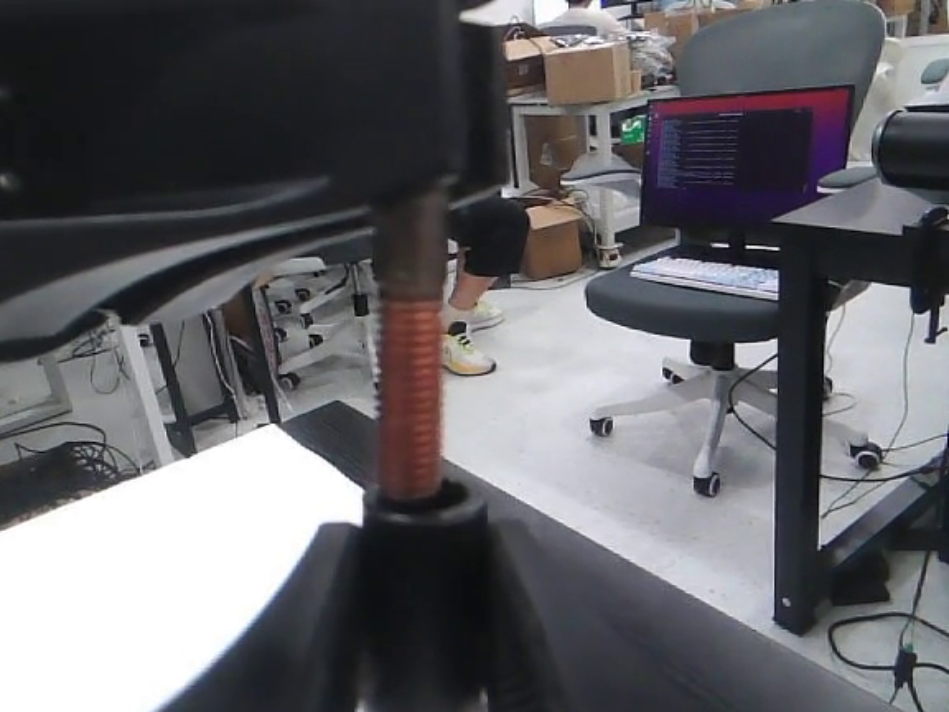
Of the left or right border of the picture, which does the monitor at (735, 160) sit away from?
Answer: left
Would taping a card over the right half of the image leave the monitor mostly uncovered?
Answer: no
